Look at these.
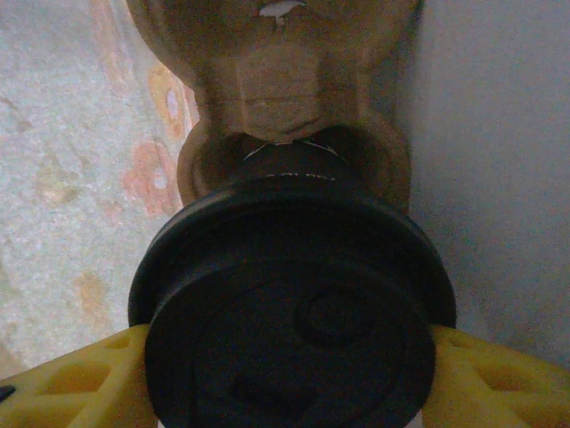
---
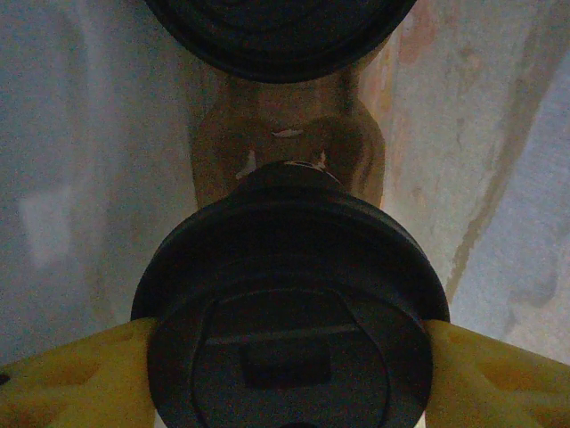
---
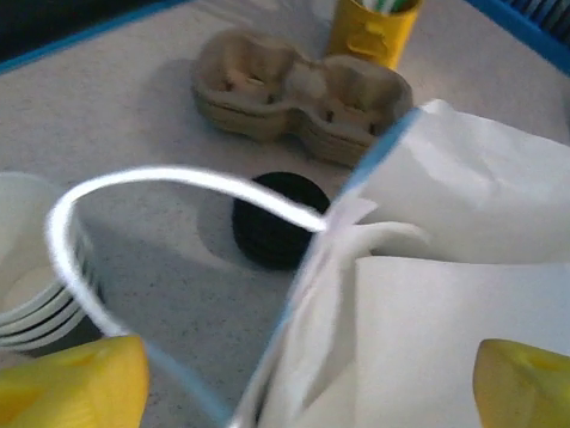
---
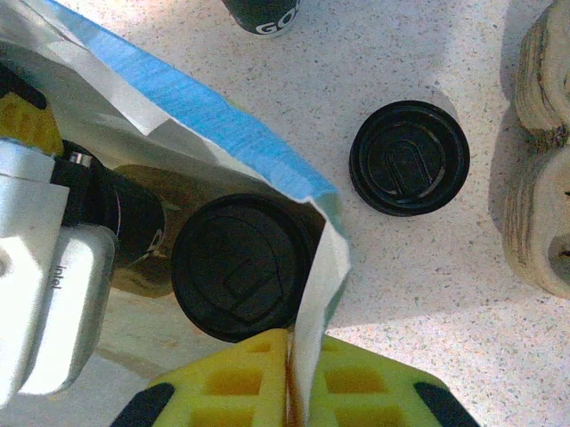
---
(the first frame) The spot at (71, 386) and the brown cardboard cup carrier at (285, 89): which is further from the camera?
brown cardboard cup carrier at (285, 89)
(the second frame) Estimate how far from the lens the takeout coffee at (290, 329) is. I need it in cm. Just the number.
7.3
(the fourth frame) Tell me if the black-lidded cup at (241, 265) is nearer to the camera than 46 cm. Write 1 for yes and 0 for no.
1
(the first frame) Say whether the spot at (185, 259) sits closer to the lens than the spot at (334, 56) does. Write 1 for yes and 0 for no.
1
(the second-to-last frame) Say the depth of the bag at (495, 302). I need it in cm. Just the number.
22.1
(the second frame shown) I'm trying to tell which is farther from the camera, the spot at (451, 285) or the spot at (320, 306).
spot at (451, 285)
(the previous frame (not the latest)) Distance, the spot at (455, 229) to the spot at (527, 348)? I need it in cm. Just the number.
17.9
